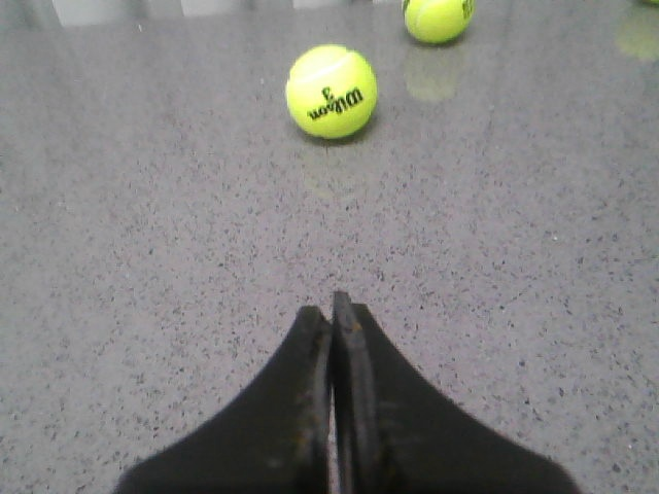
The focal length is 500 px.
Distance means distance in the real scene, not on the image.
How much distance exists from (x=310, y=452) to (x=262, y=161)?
0.341m

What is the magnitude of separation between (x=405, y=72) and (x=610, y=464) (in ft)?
1.183

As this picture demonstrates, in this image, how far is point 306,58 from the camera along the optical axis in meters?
0.377

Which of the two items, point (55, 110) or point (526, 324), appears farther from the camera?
point (55, 110)

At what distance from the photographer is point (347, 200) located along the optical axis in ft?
1.139

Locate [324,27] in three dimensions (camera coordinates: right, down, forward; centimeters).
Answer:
(-0.6, -22.2, 57.2)

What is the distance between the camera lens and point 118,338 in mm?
283

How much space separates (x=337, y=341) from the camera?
0.112 meters

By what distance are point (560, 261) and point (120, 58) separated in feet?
1.666

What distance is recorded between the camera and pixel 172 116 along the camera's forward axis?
0.458 metres

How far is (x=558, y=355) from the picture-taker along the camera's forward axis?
0.246 metres

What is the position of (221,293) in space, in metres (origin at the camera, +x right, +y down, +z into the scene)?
(-0.064, 0.041, 0.298)

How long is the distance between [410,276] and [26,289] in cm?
23.8

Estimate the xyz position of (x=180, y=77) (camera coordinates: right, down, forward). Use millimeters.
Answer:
(-152, -149, 517)

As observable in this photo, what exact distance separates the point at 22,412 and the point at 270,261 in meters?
0.149

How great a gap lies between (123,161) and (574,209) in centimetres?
33.7

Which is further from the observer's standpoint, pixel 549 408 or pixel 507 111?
pixel 507 111

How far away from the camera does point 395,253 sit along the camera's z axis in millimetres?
306

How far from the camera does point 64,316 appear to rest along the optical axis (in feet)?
0.980

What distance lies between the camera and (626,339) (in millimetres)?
249

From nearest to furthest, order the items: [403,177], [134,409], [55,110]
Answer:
[134,409]
[403,177]
[55,110]

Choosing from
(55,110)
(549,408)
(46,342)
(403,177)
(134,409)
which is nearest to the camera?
(549,408)
